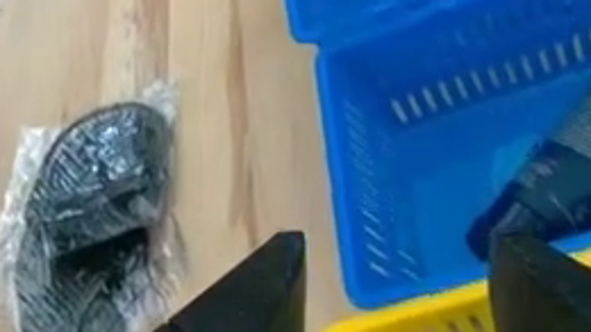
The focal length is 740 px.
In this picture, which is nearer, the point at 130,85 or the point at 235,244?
the point at 235,244

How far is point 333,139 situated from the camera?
0.867ft

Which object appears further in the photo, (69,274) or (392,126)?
(69,274)

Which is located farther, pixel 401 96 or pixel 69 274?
pixel 69 274

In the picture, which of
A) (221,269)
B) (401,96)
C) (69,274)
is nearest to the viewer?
(401,96)

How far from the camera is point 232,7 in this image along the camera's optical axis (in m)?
0.419

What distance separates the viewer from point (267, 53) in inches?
15.29

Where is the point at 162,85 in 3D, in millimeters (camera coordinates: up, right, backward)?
(45, -74, -412)

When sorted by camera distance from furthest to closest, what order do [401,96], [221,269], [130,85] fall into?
1. [130,85]
2. [221,269]
3. [401,96]

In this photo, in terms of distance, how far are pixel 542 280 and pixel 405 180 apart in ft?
0.728

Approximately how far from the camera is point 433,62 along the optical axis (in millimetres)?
295

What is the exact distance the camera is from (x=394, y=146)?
31.4 centimetres

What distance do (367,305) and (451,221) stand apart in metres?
0.078

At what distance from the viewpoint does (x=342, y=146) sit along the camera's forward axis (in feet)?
0.872

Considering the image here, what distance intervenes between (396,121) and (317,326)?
0.092m

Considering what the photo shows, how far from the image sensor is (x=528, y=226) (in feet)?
0.822

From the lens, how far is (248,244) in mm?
332

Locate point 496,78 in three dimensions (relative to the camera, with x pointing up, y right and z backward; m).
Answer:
(0.036, 0.084, -0.301)

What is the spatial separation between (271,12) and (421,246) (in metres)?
0.174

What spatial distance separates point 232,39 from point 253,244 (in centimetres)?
12.9

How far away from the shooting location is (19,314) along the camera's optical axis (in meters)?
0.365

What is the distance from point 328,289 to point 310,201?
44mm

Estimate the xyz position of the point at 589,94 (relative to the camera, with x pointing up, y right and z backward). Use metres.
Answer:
(0.028, 0.113, -0.276)
